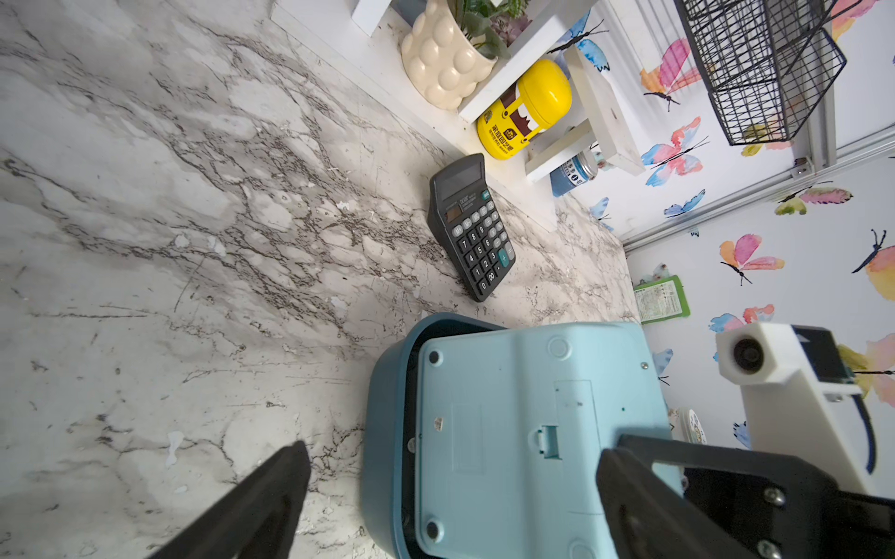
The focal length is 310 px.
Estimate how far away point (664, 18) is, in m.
0.45
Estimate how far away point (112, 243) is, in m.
0.17
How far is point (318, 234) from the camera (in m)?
0.26
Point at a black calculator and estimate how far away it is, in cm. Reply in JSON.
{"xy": [464, 220], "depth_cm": 36.0}
